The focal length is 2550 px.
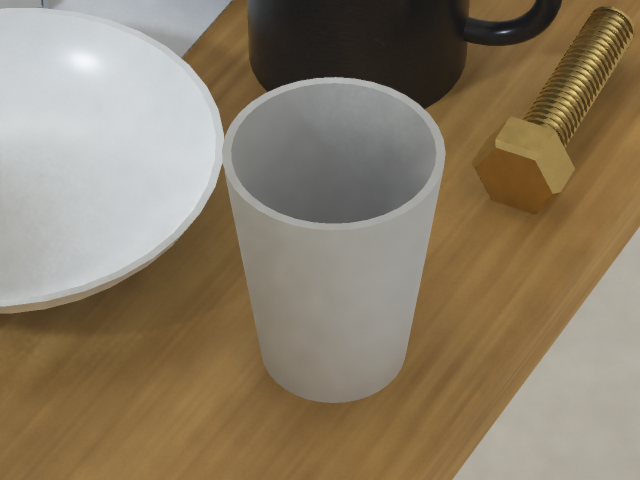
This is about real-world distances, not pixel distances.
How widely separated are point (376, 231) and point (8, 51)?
9.07 inches

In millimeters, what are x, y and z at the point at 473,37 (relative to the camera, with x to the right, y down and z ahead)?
(60, -79, 996)

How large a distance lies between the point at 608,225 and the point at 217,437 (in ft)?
0.581

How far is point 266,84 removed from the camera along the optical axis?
39.41 inches

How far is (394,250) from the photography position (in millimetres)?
831

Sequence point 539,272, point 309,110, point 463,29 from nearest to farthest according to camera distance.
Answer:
point 309,110 < point 539,272 < point 463,29

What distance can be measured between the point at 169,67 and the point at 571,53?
0.155m

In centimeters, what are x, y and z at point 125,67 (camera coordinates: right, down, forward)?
(-7.5, -6.6, 97.9)

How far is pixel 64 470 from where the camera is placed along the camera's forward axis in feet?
2.847

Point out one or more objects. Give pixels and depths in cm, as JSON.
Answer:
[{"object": "bolt", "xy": [542, 137], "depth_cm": 93.8}]

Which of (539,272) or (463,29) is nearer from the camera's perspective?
(539,272)

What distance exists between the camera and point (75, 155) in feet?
3.183

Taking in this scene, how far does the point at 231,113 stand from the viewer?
99.4 centimetres

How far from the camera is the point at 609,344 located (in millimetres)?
2116

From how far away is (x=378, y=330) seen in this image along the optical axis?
2.828 ft

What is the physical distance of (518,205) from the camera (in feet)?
3.124

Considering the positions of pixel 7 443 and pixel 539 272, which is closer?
pixel 7 443
